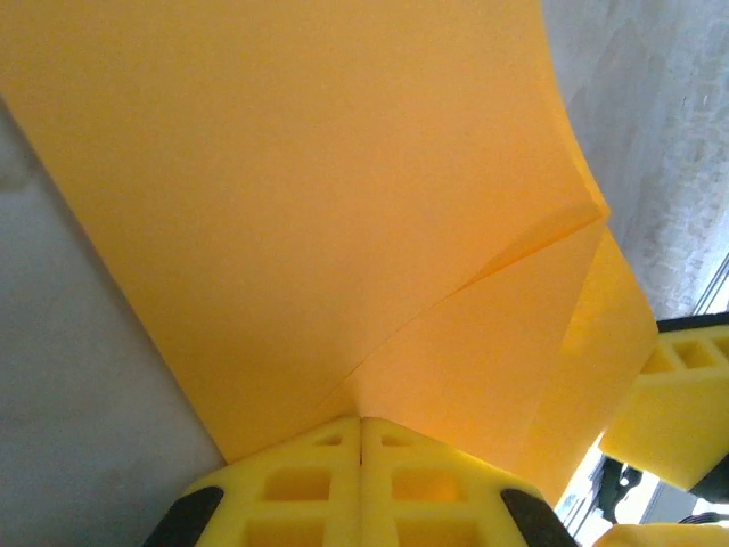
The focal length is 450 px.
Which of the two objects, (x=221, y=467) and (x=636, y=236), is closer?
(x=221, y=467)

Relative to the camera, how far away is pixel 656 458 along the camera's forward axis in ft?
0.45

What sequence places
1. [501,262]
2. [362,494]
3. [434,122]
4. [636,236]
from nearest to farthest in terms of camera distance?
[362,494], [434,122], [501,262], [636,236]

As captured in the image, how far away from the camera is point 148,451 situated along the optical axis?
63mm

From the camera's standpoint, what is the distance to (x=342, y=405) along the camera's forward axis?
0.286ft

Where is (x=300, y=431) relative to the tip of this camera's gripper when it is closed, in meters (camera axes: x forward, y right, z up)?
(-0.013, -0.011, 0.006)

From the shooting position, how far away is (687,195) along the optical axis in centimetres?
25.5

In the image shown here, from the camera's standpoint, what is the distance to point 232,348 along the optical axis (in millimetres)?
67

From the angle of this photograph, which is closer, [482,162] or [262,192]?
[262,192]

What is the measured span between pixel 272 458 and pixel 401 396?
0.04 m

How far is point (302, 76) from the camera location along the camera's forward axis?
0.207 ft

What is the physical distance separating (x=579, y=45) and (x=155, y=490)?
13.8 cm

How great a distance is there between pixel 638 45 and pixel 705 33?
81 mm

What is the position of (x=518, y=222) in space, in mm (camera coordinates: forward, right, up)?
(114, 41, 14)

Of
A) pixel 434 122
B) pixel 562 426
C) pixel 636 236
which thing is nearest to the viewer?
pixel 434 122

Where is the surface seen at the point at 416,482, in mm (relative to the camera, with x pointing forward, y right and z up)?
(73, 10, -33)

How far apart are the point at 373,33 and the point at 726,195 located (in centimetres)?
40.4

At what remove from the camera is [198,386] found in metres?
0.07

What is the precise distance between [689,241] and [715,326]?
201 mm

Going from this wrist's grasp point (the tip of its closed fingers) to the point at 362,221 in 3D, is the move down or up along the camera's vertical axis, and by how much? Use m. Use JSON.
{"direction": "up", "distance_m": 0.044}

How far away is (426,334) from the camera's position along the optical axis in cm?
10.0

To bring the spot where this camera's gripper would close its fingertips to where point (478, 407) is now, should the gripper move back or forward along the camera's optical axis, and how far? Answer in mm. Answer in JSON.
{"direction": "forward", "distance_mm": 29}

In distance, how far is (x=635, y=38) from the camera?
14.1cm

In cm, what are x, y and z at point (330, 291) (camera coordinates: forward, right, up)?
(7.7, -0.4, -0.2)

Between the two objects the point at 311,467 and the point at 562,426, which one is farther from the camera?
the point at 562,426

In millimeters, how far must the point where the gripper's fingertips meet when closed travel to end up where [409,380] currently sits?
17

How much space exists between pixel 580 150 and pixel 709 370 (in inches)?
2.76
